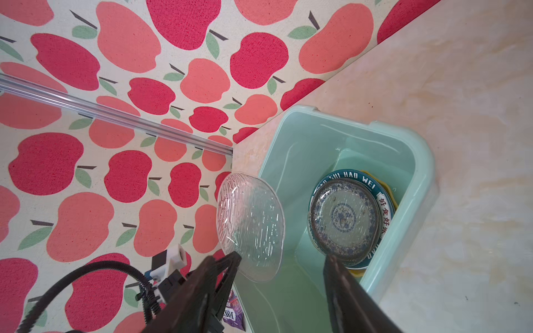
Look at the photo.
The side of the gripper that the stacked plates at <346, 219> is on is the right.
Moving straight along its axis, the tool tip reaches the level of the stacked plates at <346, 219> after 229 mm.
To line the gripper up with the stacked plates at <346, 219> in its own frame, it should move 163 mm to the right and 192 mm down.
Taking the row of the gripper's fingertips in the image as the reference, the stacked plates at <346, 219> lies above it.
